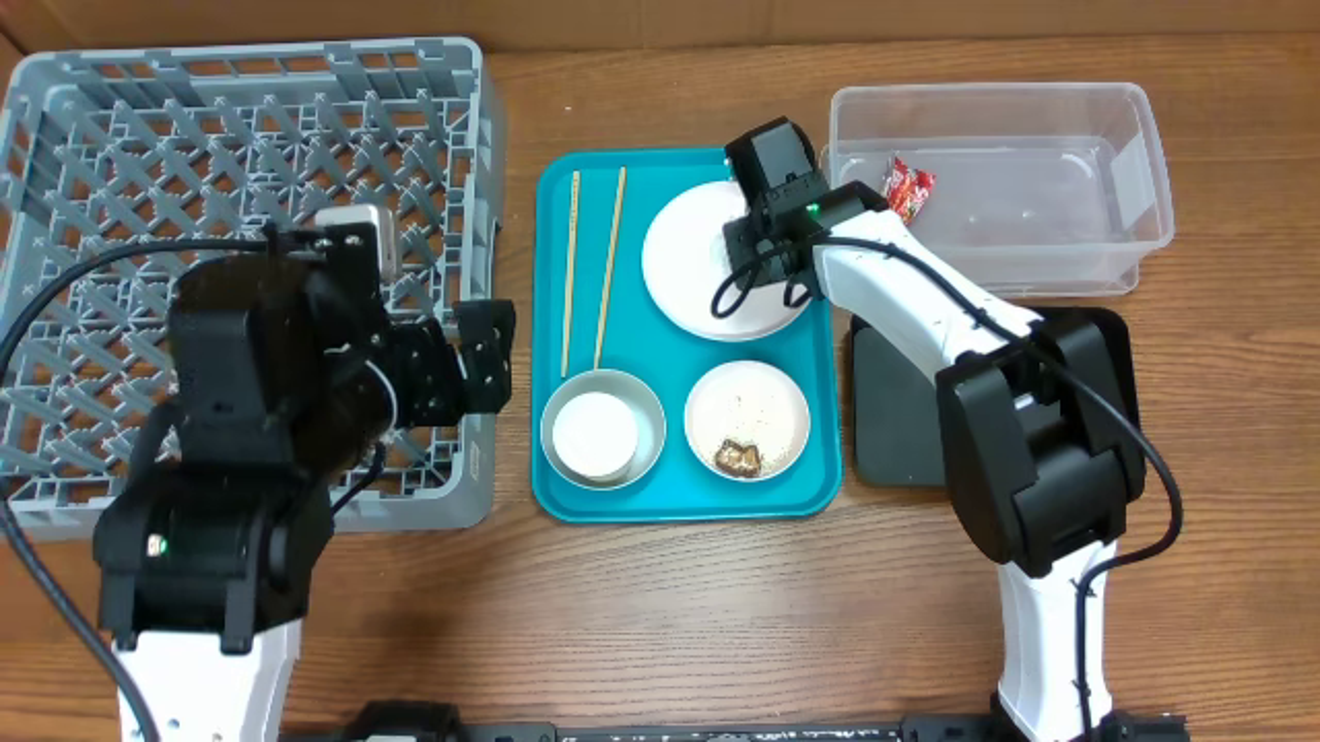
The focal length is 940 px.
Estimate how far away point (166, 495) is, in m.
0.399
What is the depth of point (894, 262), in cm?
61.4
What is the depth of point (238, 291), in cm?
41.7
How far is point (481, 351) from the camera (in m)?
0.543
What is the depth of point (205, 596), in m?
0.384
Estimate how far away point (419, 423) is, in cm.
55.3
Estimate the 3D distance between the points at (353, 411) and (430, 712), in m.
0.312
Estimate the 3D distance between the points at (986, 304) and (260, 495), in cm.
40.9
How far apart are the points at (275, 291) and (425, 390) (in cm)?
13.6
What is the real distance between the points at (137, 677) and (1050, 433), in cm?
47.7
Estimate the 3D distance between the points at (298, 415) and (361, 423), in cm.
3.8
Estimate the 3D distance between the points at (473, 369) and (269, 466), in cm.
14.4
